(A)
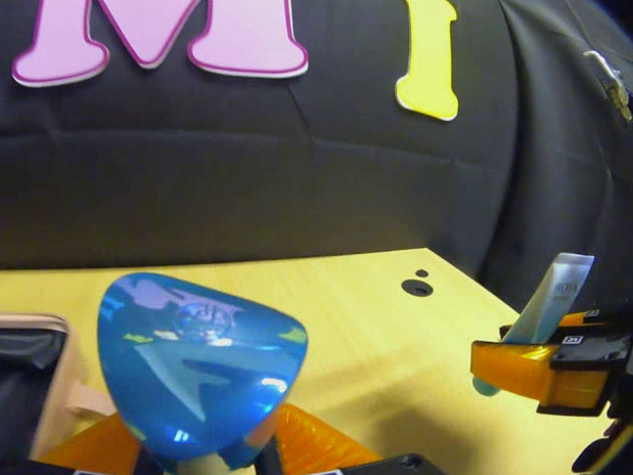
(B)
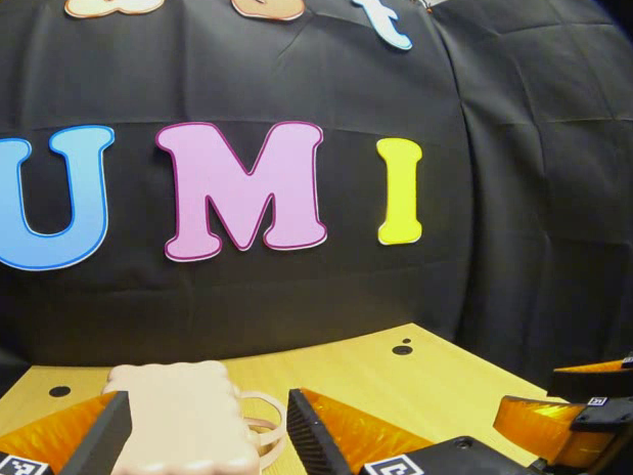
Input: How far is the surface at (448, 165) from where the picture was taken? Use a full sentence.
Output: From where the picture was taken, the surface at (448, 165) is about 95.2 cm away.
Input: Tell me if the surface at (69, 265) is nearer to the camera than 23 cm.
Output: No
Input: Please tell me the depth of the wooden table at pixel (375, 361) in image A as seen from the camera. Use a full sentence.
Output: The image puts the wooden table at pixel (375, 361) in image A at a depth of 39.6 cm.
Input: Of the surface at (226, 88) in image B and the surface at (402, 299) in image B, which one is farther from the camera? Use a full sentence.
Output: Of the two, the surface at (402, 299) in image B and the surface at (226, 88) in image B, the farther is the surface at (402, 299) in image B.
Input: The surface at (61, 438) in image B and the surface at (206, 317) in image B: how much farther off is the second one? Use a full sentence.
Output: Along the optical axis, the surface at (206, 317) in image B is offset behind the surface at (61, 438) in image B by 62.1 cm.
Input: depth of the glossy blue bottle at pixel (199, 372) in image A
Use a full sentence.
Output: In camera coordinates, the glossy blue bottle at pixel (199, 372) in image A has a depth of 6.0 cm.
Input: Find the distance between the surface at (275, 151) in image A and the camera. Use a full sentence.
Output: From where the picture was taken, the surface at (275, 151) in image A is about 43.4 cm away.
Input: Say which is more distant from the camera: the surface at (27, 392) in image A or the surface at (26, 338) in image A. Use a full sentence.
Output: Of the surface at (27, 392) in image A and the surface at (26, 338) in image A, the more distant from the viewpoint is the surface at (26, 338) in image A.
